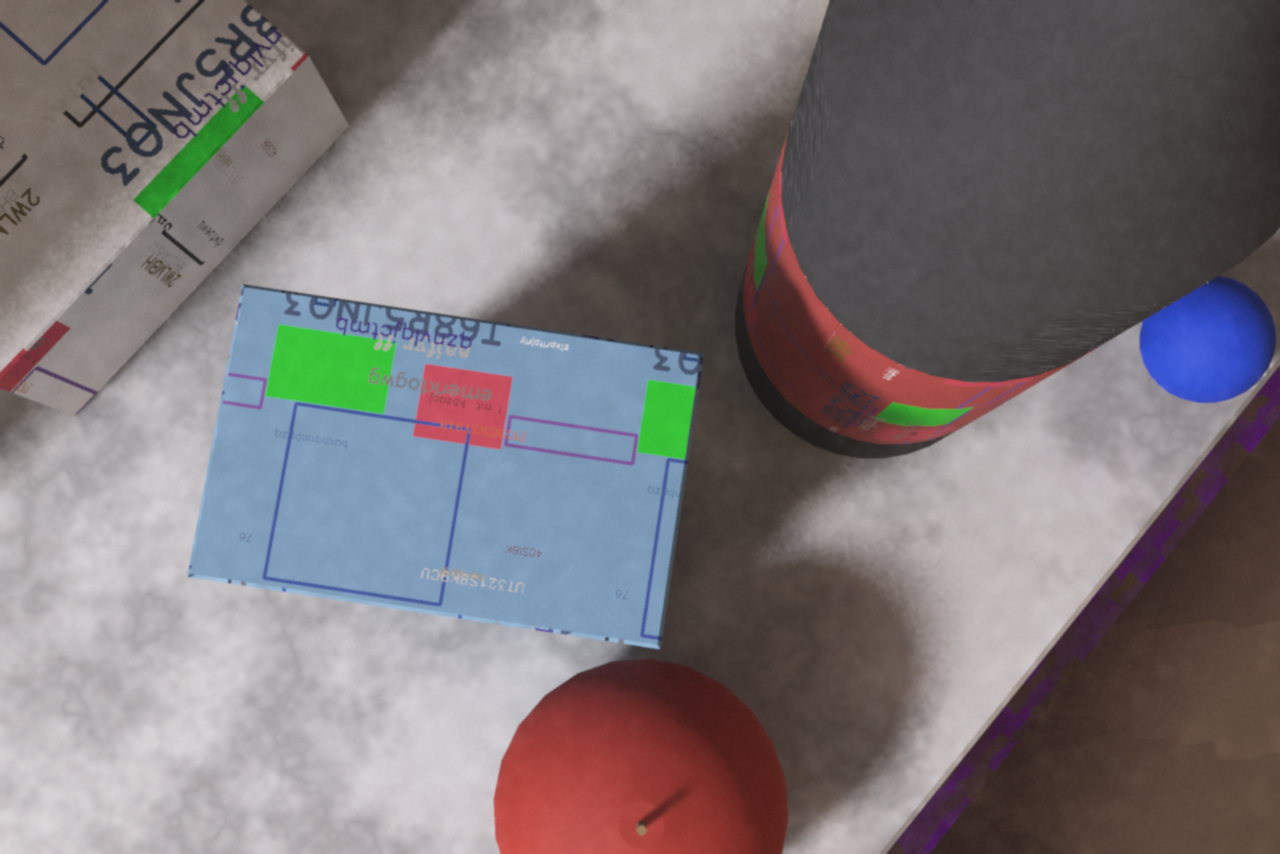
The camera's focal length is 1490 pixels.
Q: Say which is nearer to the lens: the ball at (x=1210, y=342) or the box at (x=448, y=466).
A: The box
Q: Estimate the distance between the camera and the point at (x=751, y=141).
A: About 49.3 centimeters
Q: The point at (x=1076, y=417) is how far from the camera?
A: About 48.1 centimeters
